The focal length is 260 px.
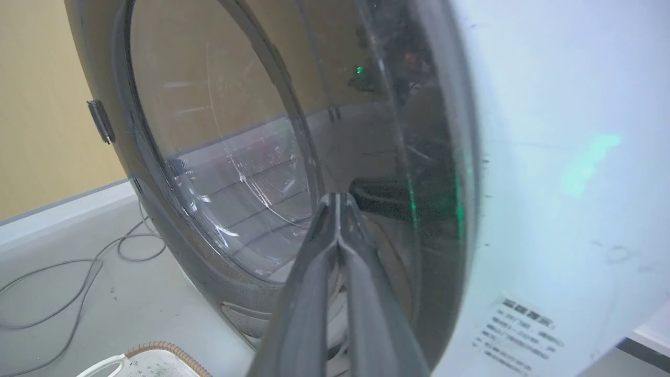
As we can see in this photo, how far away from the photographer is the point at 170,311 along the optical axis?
0.599 meters

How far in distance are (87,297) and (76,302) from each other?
2.4 cm

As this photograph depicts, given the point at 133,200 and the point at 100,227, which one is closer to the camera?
the point at 100,227

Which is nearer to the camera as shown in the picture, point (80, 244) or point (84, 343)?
point (84, 343)

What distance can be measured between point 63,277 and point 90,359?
0.957 ft

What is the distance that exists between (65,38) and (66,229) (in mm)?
589

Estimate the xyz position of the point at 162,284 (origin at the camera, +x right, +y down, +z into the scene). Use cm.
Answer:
(-44.9, 25.2, 66.0)

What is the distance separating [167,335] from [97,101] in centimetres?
51.0

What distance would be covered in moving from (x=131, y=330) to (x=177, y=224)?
0.426m

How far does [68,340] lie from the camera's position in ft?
1.724

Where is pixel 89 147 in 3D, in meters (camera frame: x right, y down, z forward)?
(-0.823, -0.137, 0.832)

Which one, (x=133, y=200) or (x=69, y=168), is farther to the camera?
(x=133, y=200)

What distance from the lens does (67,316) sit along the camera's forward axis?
1.864 feet

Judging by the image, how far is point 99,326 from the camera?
1.826 feet

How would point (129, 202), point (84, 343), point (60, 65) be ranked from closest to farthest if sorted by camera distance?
point (84, 343), point (60, 65), point (129, 202)

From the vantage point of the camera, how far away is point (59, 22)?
0.676 metres

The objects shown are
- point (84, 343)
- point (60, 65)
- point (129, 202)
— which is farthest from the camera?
point (129, 202)

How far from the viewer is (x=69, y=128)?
775 mm

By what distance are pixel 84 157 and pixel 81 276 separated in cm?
41.5

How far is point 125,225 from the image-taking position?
32.73 inches

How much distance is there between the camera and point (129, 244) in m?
0.768

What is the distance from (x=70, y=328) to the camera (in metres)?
0.548

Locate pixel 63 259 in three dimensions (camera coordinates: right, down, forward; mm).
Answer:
(-778, 207, 699)
